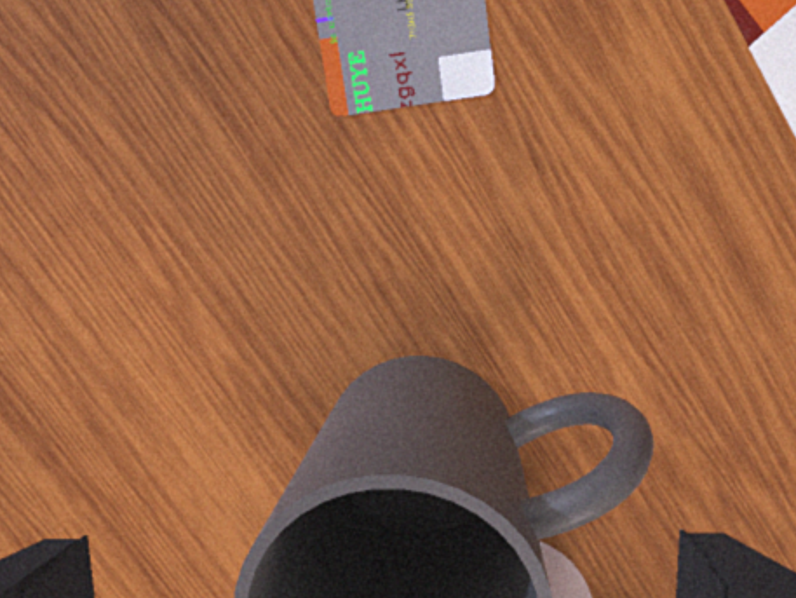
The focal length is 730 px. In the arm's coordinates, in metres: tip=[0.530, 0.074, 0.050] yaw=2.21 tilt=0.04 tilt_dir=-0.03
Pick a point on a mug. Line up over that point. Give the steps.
Mug: at (418, 574)
Going straight down, the gripper lands at: (424, 370)
Offset right in the image ≈ -0.002 m
Offset up in the image ≈ -0.062 m
Image right, in the arm's axes = (cos(yaw), sin(yaw)) = (cos(2.21), sin(2.21)) = (-0.597, 0.803)
Image up, in the arm's axes = (-sin(yaw), cos(yaw)) = (-0.803, -0.597)
Move = offset right × image right + offset up × image up = -0.002 × (-0.597, 0.803) + (-0.062) × (-0.803, -0.597) = (0.051, 0.035) m
Target = tip + move = (0.530, 0.074) + (0.051, 0.035) = (0.581, 0.109) m
Distance to move = √(0.051² + 0.035²) = 0.062 m
Lined up to begin with (within 0.02 m)? 0.062 ≥ 0.02, so no
